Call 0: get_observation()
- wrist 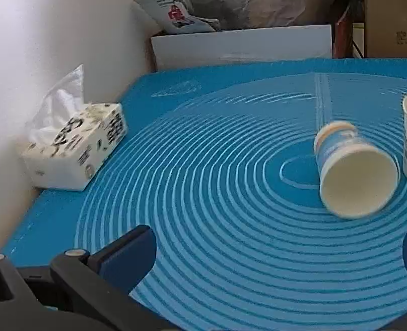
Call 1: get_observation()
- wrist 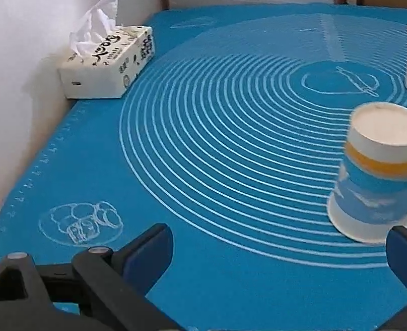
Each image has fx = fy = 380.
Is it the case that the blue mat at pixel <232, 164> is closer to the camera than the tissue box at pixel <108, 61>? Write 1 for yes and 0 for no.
1
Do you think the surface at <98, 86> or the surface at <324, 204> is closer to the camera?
the surface at <324, 204>
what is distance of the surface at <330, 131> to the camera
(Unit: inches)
14.2 inches
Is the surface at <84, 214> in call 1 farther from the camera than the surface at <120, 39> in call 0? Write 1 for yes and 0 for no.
0
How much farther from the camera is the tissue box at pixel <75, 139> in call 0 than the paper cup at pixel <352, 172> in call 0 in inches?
5.2 inches
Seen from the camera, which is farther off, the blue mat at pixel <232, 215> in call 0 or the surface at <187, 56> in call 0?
the surface at <187, 56> in call 0
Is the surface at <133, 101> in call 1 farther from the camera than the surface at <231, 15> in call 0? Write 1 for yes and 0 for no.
0
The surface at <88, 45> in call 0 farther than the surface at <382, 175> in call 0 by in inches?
10.6 inches
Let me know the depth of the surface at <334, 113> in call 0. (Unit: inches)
18.7 inches
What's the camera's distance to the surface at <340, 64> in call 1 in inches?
18.6 inches
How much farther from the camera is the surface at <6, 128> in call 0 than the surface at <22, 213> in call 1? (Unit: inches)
3.2 inches
